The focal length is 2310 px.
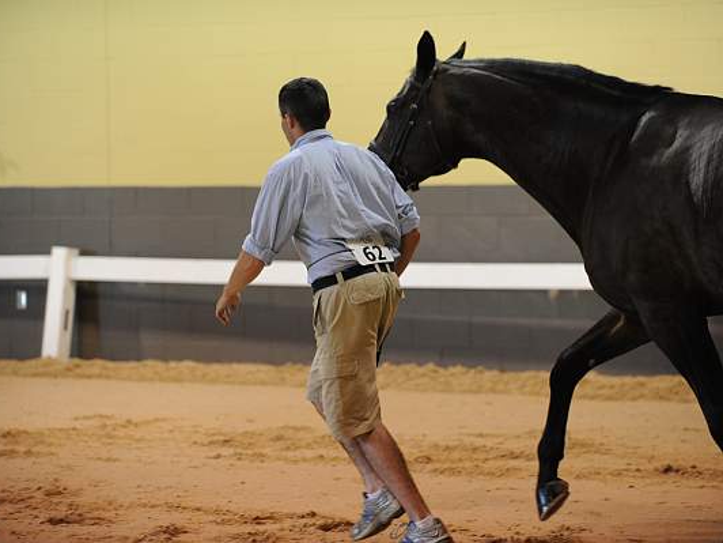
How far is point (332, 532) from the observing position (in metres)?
8.83

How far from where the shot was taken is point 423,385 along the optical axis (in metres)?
17.4

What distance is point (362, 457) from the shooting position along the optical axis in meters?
8.30

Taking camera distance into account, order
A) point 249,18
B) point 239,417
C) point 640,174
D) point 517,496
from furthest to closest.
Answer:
point 249,18 > point 239,417 > point 517,496 > point 640,174

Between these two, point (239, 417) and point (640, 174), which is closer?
point (640, 174)

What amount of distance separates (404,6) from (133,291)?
3.52 meters

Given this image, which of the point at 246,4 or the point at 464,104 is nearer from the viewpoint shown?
the point at 464,104

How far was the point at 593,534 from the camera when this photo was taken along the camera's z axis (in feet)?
29.0

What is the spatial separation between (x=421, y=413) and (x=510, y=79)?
244 inches

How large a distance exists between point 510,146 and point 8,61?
36.7 ft

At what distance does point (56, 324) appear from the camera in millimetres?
19057

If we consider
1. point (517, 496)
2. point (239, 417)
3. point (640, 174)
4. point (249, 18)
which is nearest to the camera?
point (640, 174)

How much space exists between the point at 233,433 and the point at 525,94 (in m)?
4.98

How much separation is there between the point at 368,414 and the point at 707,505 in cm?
245

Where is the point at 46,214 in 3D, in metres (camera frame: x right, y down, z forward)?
(-2.69, -0.49, 19.79)

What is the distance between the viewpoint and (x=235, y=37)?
1886 centimetres

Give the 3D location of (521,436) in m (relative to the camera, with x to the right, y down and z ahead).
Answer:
(0.93, 0.95, 13.42)

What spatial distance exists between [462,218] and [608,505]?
8328 millimetres

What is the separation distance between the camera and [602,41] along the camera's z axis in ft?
56.5

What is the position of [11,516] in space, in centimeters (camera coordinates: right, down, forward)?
(-142, 99, 941)

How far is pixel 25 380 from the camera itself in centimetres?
1825

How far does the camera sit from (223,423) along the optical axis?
14.4 meters
